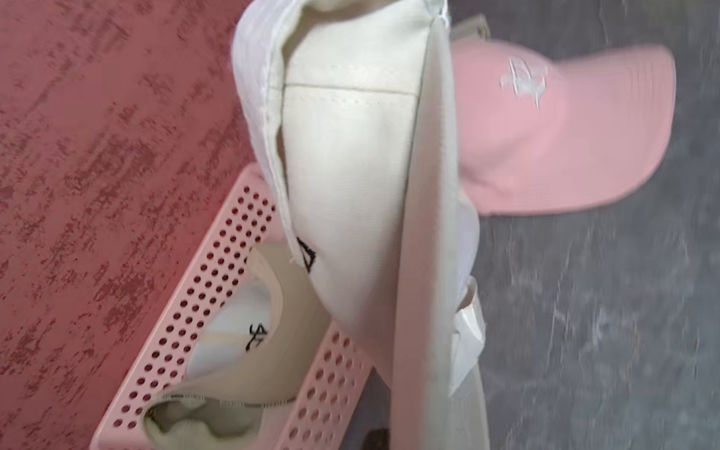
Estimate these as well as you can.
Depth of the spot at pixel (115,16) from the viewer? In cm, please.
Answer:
40.2 cm
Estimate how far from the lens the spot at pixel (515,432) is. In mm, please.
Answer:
283 mm
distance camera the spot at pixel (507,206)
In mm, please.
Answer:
354 mm
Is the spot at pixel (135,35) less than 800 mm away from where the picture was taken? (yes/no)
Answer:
yes
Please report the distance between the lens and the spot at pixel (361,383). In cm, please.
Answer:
36.8 cm
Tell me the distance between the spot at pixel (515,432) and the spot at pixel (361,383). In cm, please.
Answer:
14.2 cm
